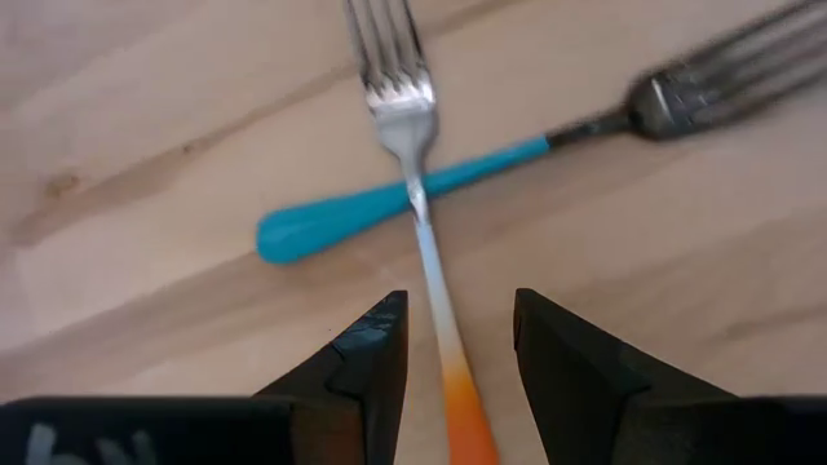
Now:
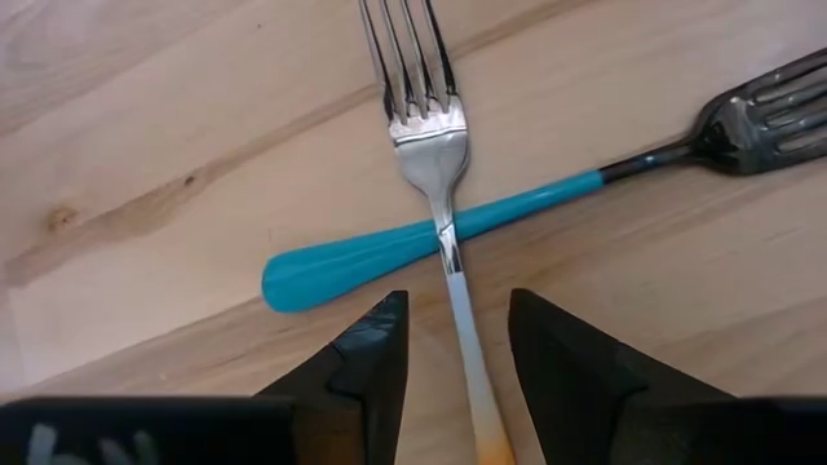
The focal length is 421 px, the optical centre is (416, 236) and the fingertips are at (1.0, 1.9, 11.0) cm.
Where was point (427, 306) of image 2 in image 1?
[397, 256]
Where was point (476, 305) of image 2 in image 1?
[443, 255]
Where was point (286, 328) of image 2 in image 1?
[277, 278]
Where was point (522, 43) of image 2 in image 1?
[480, 30]
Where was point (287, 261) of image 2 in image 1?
[278, 219]
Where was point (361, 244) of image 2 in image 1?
[343, 204]
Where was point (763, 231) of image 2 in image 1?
[677, 186]
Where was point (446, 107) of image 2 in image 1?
[416, 81]
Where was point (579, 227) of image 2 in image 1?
[529, 186]
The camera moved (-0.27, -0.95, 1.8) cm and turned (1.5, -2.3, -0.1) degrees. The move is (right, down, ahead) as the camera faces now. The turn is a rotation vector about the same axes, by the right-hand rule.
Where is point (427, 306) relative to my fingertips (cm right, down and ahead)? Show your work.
Same point in image 1: (397, 256)
Lens distortion: small
With the camera's turn undone = (397, 256) rotated by (-1.5, 2.3, 0.1) degrees = (414, 267)
Parallax in y = 267 - 306 = -39 px
Pixels from centre = 267 - 236 = 31 px
Depth = (focal length * move down - pixels from centre * move ahead) / parallax = (421 * (-0.95) - 31 * 1.8) / (-39) = (-399.95 - 55.8) / (-39) = -455.75 / (-39) = 11.7 cm
Right of the camera = (x - centre x) * depth / focal length = (427 - 416) * 11.7 / 421 = 0.3 cm
Down from the camera = (y - centre y) * depth / focal length = (306 - 236) * 11.7 / 421 = 1.9 cm
From the fingertips = (right, down, depth) - fingertips = (0.3, 1.9, 11.7) - (1.0, 1.9, 11.0) = (-0.7, 0.0, 0.7) cm
Between the fingers? maybe
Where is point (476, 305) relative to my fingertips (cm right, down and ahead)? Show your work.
Same point in image 1: (443, 255)
Lens distortion: small
With the camera's turn undone = (443, 255) rotated by (-1.5, 2.3, 0.1) degrees = (460, 266)
Parallax in y = 266 - 305 = -39 px
Pixels from centre = 266 - 236 = 30 px
Depth = (focal length * move down - pixels from centre * move ahead) / parallax = (421 * (-0.95) - 30 * 1.8) / (-39) = (-399.95 - 54) / (-39) = -453.95 / (-39) = 11.6 cm
Right of the camera = (x - centre x) * depth / focal length = (476 - 416) * 11.6 / 421 = 1.7 cm
Down from the camera = (y - centre y) * depth / focal length = (305 - 236) * 11.6 / 421 = 1.9 cm
From the fingertips = (right, down, depth) - fingertips = (1.7, 1.9, 11.6) - (1.0, 1.9, 11.0) = (0.7, 0.0, 0.6) cm
Between the fingers? maybe
